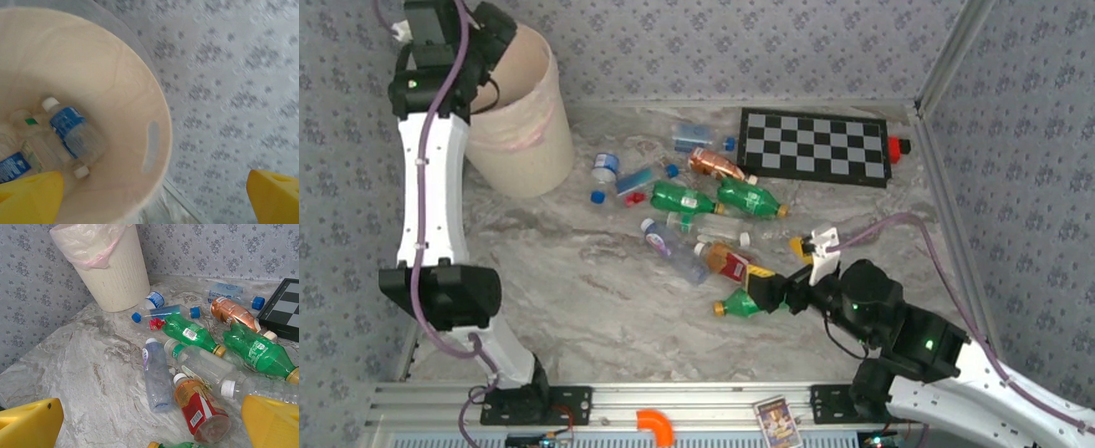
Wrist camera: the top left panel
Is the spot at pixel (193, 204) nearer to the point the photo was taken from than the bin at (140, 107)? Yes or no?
no
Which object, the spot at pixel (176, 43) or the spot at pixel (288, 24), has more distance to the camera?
spot at pixel (176, 43)
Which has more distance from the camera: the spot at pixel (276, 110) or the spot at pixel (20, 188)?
spot at pixel (276, 110)
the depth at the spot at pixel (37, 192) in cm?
7.5
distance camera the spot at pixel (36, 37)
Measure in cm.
24.8
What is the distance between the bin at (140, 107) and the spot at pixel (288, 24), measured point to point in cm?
25.7
